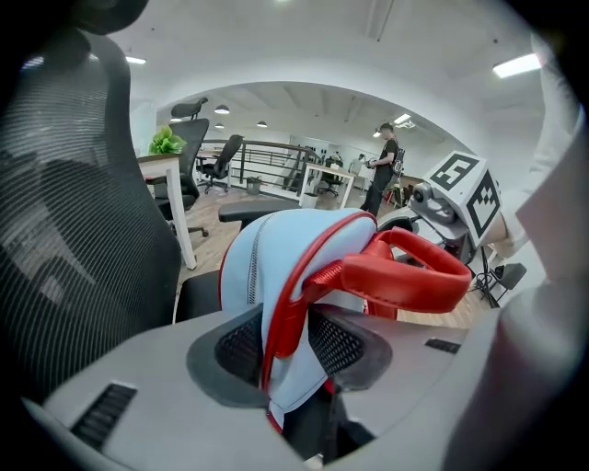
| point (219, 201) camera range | 202.1 centimeters. |
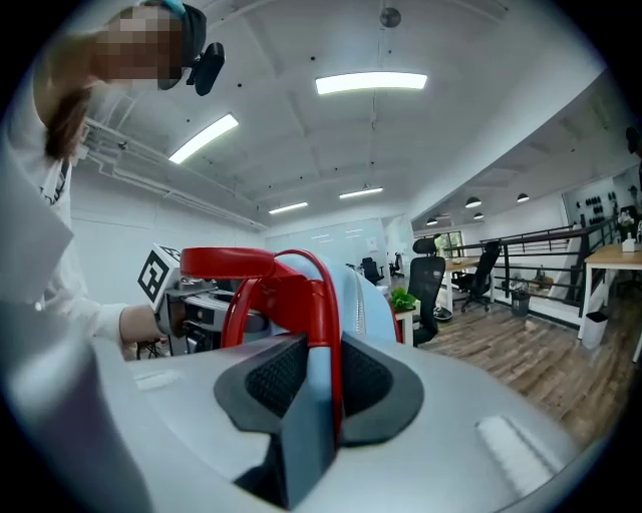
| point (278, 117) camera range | 208.4 centimeters. |
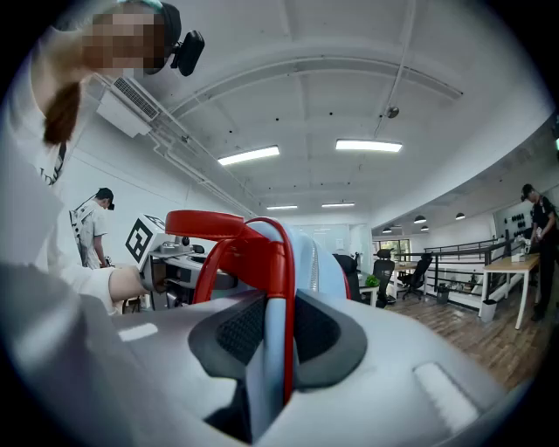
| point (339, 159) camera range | 341.6 centimeters. |
